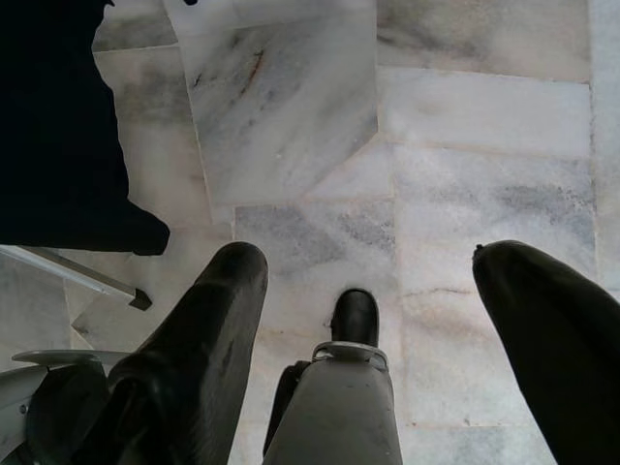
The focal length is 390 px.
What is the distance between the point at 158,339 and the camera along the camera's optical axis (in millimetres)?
63

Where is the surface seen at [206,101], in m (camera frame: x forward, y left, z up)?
(0.691, 0.184, 0.232)

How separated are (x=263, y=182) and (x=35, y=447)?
0.46 m

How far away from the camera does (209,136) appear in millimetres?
686

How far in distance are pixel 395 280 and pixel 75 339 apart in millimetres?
587

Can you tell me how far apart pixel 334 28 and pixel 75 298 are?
0.67 metres

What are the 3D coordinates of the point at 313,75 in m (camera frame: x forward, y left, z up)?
(0.657, -0.005, 0.265)

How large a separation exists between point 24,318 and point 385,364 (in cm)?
68.3

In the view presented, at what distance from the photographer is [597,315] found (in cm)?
6.5

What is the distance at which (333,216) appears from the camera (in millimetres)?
639

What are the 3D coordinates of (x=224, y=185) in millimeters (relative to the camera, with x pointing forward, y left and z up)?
(675, 149, 80)

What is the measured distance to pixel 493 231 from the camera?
0.60 m

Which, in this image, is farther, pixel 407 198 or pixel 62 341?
pixel 62 341

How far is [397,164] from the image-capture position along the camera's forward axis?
62.6cm

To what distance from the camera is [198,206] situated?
0.68 metres

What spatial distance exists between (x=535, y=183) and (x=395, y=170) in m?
0.21

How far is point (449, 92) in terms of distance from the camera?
2.030 feet

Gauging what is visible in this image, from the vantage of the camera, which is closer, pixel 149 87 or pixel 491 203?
pixel 491 203

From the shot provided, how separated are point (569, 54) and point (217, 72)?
571 millimetres

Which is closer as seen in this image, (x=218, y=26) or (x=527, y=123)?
(x=527, y=123)

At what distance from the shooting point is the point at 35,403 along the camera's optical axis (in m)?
0.30
